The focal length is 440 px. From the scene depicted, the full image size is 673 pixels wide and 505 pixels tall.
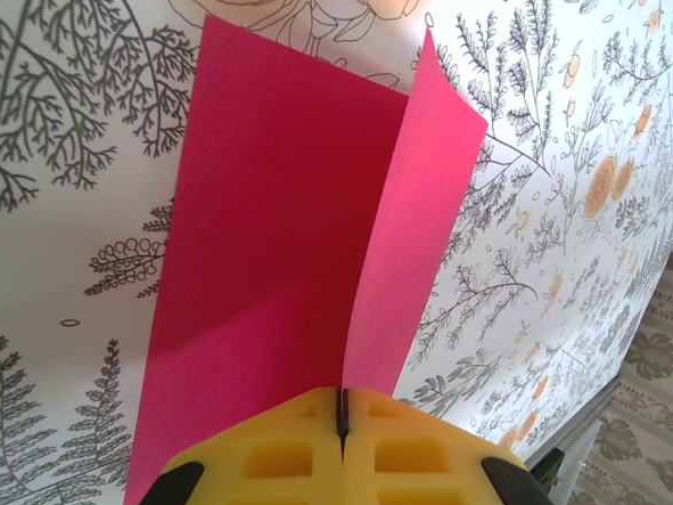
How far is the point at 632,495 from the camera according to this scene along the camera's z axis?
2.029ft

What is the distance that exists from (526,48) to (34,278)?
16.7 cm

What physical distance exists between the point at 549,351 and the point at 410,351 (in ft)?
0.635

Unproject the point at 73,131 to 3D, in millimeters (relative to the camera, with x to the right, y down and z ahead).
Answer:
(-45, -21, 74)

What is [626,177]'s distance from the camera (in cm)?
29.9

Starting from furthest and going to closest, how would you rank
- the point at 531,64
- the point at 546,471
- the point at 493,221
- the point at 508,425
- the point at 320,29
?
the point at 546,471 → the point at 508,425 → the point at 493,221 → the point at 531,64 → the point at 320,29

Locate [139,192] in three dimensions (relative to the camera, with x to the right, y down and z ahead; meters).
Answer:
(-0.038, -0.012, 0.086)

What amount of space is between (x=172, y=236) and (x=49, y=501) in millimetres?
65

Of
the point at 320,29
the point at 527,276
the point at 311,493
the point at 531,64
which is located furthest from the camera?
the point at 527,276

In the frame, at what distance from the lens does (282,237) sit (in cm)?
10.6

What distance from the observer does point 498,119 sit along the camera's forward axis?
0.535 feet

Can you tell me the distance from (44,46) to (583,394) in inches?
21.63

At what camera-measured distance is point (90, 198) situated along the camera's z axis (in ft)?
0.263

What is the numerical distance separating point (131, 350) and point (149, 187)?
0.121 feet

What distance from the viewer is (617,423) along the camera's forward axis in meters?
0.621

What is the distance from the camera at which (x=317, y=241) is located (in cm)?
11.1

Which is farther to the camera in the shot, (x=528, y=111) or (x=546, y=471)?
(x=546, y=471)

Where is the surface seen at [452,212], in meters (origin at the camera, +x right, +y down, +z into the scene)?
(0.041, -0.014, 0.157)

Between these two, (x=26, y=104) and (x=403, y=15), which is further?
(x=403, y=15)

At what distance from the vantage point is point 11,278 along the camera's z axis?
0.076 m

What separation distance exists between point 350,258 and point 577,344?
1.097 ft

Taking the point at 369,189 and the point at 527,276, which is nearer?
the point at 369,189

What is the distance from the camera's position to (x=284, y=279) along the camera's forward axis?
11.0cm
